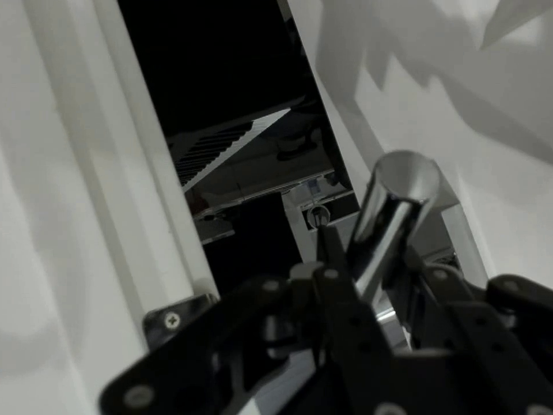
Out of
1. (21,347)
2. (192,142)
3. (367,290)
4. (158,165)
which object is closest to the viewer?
(367,290)

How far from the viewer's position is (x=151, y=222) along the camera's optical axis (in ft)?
0.722

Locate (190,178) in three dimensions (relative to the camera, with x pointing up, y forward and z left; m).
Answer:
(0.070, 1.015, 0.206)

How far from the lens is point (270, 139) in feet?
9.750

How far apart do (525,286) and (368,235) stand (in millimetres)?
47

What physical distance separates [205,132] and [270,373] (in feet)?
1.662

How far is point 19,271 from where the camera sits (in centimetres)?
19.4

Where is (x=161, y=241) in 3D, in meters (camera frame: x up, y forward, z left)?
(-0.018, 0.221, 0.060)

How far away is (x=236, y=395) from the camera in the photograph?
104 mm

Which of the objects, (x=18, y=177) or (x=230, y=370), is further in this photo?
(x=18, y=177)

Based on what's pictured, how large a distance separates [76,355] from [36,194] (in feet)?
0.254

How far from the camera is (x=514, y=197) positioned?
0.820 ft

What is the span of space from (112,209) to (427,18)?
0.741 feet

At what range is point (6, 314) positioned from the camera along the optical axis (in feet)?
0.624

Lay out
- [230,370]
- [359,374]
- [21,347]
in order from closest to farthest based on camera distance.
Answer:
[359,374], [230,370], [21,347]

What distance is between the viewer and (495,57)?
0.767 ft

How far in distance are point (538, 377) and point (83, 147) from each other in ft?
0.671

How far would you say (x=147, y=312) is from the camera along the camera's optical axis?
0.215 metres

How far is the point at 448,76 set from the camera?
0.270 m

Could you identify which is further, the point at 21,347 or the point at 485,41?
the point at 485,41

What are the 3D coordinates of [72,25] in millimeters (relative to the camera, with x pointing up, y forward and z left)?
(91, 214, 102)

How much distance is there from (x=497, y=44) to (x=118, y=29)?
0.205m
